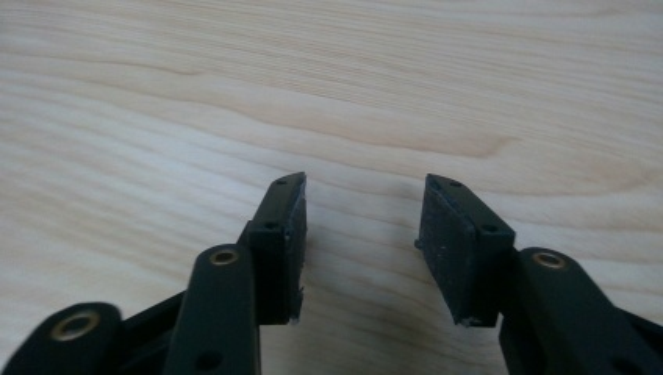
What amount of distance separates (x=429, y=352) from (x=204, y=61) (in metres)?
0.153

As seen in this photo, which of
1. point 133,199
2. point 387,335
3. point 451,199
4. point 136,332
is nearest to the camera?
point 136,332

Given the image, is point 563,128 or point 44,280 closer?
point 44,280

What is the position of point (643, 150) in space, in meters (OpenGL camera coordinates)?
(0.128, 0.015, -0.138)

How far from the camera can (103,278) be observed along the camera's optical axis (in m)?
0.115

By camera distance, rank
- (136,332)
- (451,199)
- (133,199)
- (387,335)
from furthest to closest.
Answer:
(133,199), (387,335), (451,199), (136,332)

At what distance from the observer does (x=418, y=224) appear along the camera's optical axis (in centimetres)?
12.5

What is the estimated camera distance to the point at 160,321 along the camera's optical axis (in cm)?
6.4

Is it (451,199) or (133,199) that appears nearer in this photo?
(451,199)

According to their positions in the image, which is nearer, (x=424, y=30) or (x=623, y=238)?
(x=623, y=238)

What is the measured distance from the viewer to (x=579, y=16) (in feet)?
0.584

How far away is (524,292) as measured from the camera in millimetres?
63

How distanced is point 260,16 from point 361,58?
59mm

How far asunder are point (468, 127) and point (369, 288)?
0.081 metres

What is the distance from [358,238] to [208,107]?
8.8 cm

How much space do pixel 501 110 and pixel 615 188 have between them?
0.052m

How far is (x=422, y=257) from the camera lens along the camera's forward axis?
0.119m

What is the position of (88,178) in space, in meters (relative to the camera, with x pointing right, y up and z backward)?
(-0.095, 0.003, -0.132)

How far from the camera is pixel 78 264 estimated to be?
0.117 meters

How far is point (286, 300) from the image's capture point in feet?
0.246

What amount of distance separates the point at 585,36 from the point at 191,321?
0.703 ft

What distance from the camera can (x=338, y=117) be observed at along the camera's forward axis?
0.147 m

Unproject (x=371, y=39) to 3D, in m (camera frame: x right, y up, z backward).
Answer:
(0.020, 0.074, -0.170)
